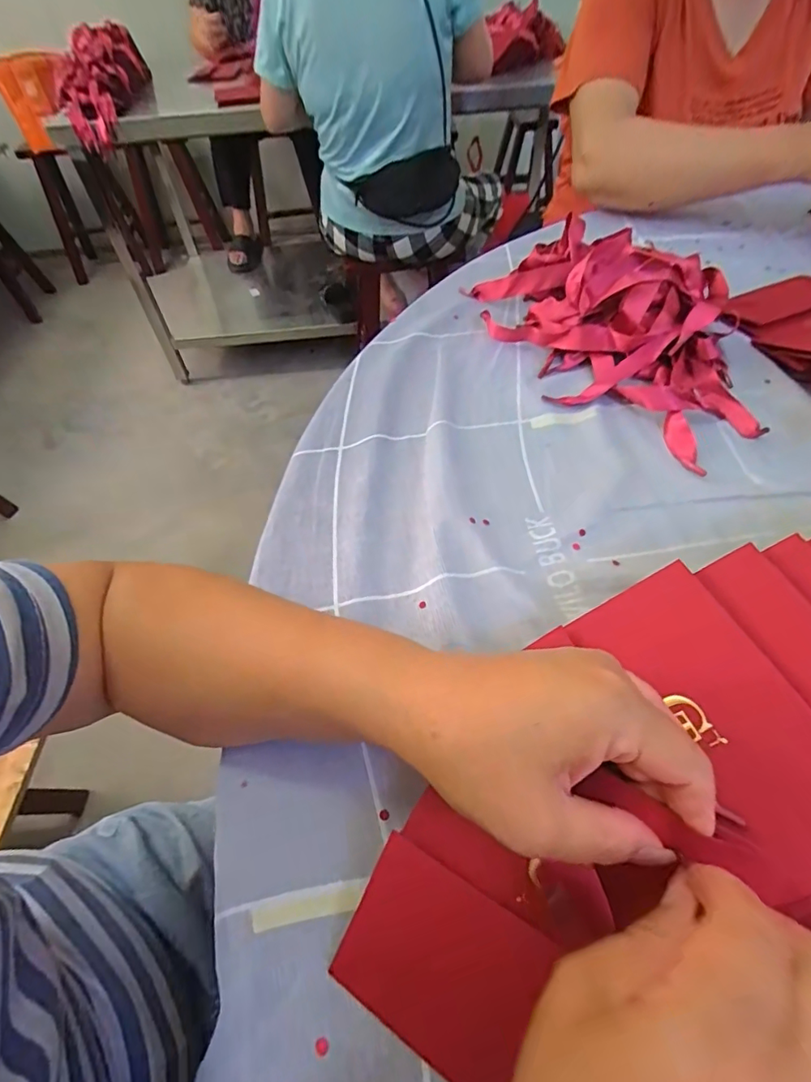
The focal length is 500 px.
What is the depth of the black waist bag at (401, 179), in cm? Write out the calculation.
Opposite edges: (356, 201), (458, 164)
Physical size ≈ 26.0 cm
Size in the image = sqrt((458 - 356)^2 + (201 - 164)^2) = 109 px
Distance from the camera = focal length * physical size / size in the image = 500 * 26.0 / 109 = 119.3 cm
